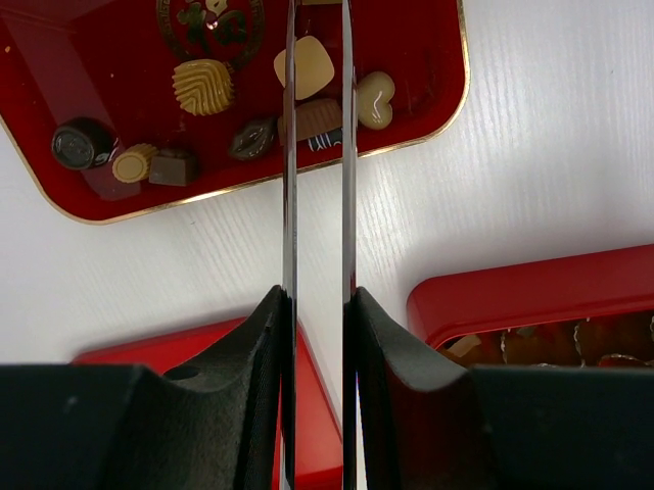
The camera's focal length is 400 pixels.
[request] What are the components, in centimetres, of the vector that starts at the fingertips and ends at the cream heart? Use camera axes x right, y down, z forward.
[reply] 2.8, -9.5, 5.8
